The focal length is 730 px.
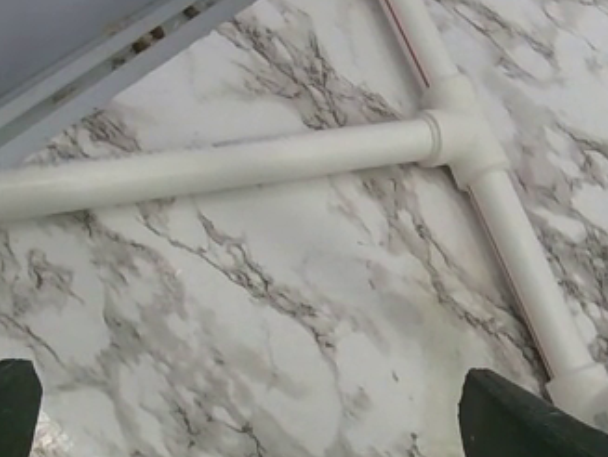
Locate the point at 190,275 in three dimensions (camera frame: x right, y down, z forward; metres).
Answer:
(-0.059, 0.025, 0.376)

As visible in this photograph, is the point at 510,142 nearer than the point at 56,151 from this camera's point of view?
No

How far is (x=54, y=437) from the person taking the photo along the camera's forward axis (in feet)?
1.033

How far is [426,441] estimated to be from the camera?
382 millimetres

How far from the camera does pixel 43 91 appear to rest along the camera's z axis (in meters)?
0.414

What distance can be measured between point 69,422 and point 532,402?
25.4 cm

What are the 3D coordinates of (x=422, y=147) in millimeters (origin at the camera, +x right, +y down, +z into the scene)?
(70, -47, 442)

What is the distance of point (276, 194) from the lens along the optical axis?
0.419 metres

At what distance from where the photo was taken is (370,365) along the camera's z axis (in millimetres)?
390

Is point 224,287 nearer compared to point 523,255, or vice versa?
point 224,287

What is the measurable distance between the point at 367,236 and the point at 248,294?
0.280ft

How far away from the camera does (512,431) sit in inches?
4.53

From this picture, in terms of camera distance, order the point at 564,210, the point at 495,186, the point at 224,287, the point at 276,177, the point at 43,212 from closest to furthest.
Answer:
the point at 43,212 < the point at 224,287 < the point at 276,177 < the point at 495,186 < the point at 564,210

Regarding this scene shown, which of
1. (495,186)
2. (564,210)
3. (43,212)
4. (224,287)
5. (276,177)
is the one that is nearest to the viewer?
(43,212)

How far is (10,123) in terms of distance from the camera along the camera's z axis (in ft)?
1.298

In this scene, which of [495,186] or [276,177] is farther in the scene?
[495,186]

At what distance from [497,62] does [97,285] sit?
33.6 cm

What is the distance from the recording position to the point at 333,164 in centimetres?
41.9

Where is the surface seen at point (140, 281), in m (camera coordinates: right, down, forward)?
(-0.083, 0.027, 0.365)

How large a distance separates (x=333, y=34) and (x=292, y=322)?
0.208 metres

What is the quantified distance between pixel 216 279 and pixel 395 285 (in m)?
0.106

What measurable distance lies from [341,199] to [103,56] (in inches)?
6.55

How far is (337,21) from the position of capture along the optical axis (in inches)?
19.64
